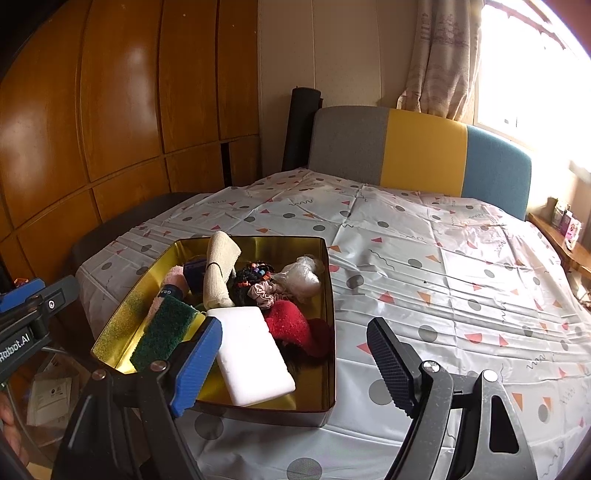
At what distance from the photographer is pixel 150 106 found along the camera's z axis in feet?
2.264

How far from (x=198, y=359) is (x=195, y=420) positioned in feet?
0.550

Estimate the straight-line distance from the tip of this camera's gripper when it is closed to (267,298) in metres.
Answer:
0.130

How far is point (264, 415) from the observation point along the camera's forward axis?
15.6 cm

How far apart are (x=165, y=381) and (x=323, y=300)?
0.854 feet

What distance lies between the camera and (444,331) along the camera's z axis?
0.265 metres

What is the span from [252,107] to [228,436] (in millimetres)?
1628

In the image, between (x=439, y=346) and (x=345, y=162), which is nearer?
(x=439, y=346)

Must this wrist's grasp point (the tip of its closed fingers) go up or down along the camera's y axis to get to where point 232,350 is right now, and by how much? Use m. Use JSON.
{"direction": "down", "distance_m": 0.044}

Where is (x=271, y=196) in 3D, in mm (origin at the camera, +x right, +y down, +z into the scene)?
(-73, -198, 713)

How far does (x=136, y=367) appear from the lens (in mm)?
185

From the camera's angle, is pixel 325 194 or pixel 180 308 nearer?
pixel 180 308

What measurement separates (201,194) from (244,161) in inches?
26.96

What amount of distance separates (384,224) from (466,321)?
34.3 cm

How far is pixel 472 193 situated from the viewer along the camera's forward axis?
2.405 ft

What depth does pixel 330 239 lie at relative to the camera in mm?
473

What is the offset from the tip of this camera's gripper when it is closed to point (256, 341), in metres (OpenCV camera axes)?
(-0.036, 0.041, 0.071)

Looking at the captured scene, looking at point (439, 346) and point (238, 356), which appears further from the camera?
point (439, 346)

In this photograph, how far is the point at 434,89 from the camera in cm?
69.9

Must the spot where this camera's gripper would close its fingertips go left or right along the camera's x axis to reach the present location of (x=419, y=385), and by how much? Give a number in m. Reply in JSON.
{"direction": "right", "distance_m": 0.044}

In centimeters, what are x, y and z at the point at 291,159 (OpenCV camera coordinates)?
(-1.1, -54.9, 118.3)

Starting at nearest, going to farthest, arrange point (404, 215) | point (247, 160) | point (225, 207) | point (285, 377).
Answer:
point (285, 377) → point (404, 215) → point (225, 207) → point (247, 160)

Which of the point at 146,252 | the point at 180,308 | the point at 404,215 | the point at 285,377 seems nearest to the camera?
the point at 285,377

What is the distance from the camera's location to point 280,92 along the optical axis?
1203 mm

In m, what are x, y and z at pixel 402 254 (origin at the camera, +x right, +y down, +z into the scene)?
(0.223, -0.008, 0.429)

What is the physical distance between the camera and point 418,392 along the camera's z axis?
2.41 inches

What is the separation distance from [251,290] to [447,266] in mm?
390
